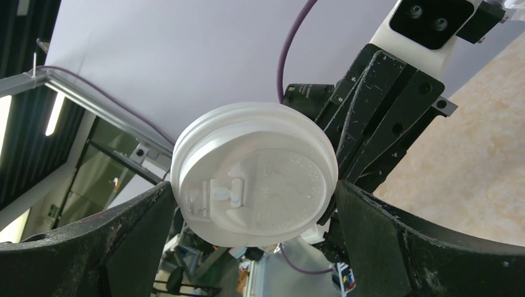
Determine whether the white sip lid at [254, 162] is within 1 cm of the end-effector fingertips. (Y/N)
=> N
